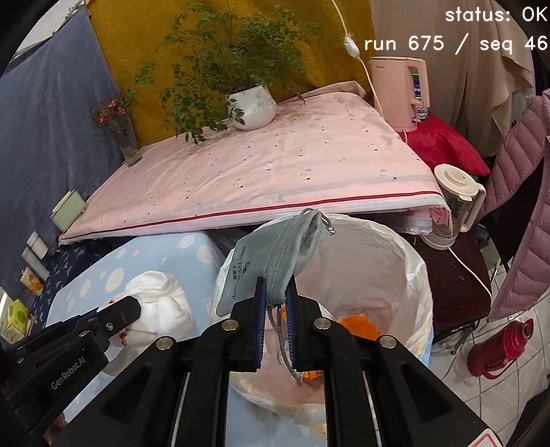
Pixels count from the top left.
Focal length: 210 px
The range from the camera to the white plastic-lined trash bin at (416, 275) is 0.193 meters.
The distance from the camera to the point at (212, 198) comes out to 0.369 meters.
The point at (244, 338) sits 0.074 meters from the camera.
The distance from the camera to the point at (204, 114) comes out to 0.562 meters.
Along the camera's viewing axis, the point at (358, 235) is 0.277 meters out.
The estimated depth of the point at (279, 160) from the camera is 0.418 meters.
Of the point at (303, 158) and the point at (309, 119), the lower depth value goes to the point at (303, 158).
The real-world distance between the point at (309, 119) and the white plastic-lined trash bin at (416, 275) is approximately 0.554 meters.
